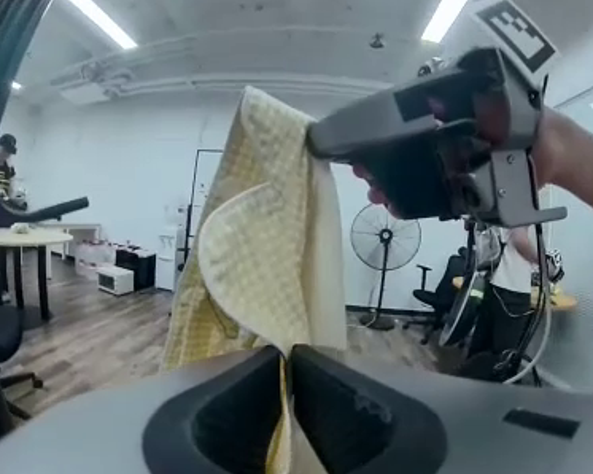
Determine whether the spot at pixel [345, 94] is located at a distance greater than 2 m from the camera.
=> yes
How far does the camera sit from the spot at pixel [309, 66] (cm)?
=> approximately 295.9 cm
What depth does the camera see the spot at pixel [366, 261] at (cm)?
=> approximately 284.2 cm
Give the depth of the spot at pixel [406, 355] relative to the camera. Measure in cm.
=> approximately 196.3 cm
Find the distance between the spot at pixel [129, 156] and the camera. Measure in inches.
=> approximately 124.1 in
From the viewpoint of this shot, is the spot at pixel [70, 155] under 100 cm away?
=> no
